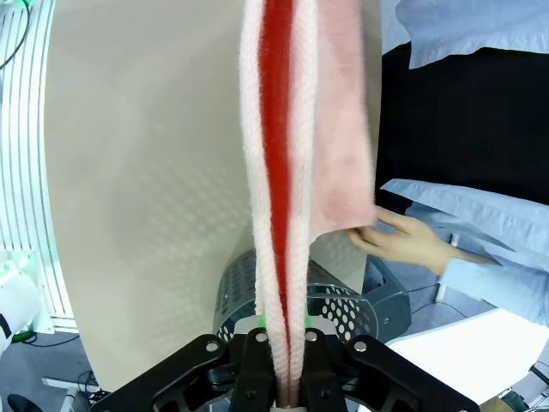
### Which lies at the greater depth: the spot at (519, 150) or the spot at (244, 179)?
The spot at (244, 179) lies farther out.

### Which lies at the greater depth: the spot at (516, 285) or the spot at (366, 36)?
The spot at (366, 36) lies farther out.

### Which lies at the greater depth: the spot at (396, 183) or the spot at (422, 75)?
The spot at (396, 183) lies farther out.

### How far is it from the spot at (422, 75) over to the spot at (366, 36)? Roughly is fine.
I get 13 centimetres.

